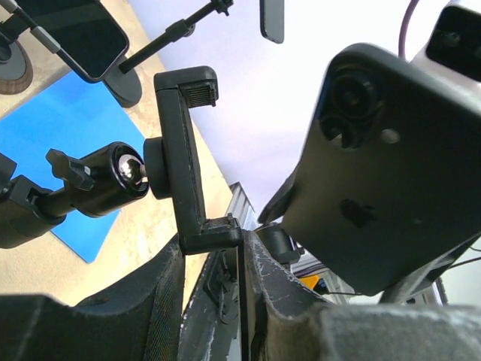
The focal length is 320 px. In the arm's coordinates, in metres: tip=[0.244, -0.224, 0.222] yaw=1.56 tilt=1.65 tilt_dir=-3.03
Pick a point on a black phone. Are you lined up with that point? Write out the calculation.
Black phone: at (424, 165)
Where the gripper would land if lowered vertically: (218, 238)
Error right in the picture ≈ -0.007 m (measured parallel to the ground, though from here the point appears right of the landing spot)
Error up in the picture ≈ -0.013 m (measured parallel to the ground, though from here the point appears above the landing spot)
Picture right, in the arm's axes = (cos(yaw), sin(yaw)) = (cos(1.56), sin(1.56)) = (0.011, 1.000)
Picture up, in the arm's axes = (-sin(yaw), cos(yaw)) = (-1.000, 0.011)
Move = error right × picture right + error up × picture up = -0.007 × (0.011, 1.000) + (-0.013) × (-1.000, 0.011) = (0.013, -0.007) m
Goal = tip + move = (0.244, -0.224) + (0.013, -0.007) = (0.257, -0.231) m
Length of the move = √(0.013² + (-0.007)²) = 0.015 m
Lined up (within 0.02 m)? 0.015 < 0.02, so yes
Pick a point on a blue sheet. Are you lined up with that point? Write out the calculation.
Blue sheet: at (72, 119)
Where the gripper would land if lowered vertically: (218, 238)
Error right in the picture ≈ -0.034 m
Error up in the picture ≈ 0.252 m
Picture right, in the arm's axes = (cos(yaw), sin(yaw)) = (cos(1.56), sin(1.56)) = (0.011, 1.000)
Picture up, in the arm's axes = (-sin(yaw), cos(yaw)) = (-1.000, 0.011)
Move = error right × picture right + error up × picture up = -0.034 × (0.011, 1.000) + 0.252 × (-1.000, 0.011) = (-0.252, -0.031) m
Goal = tip + move = (0.244, -0.224) + (-0.252, -0.031) = (-0.008, -0.255) m
Length of the move = √((-0.252)² + (-0.031)²) = 0.254 m
Lined up (within 0.02 m)? 0.254 ≥ 0.02, so no
